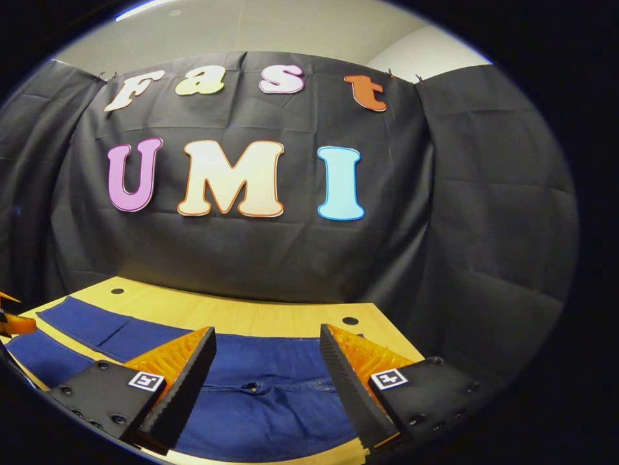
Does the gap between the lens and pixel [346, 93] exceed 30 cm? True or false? true
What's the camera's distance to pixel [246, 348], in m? 0.38
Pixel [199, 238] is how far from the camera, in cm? 61
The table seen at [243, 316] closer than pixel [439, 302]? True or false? true
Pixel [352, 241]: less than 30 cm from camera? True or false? false
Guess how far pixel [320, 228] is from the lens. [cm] 70
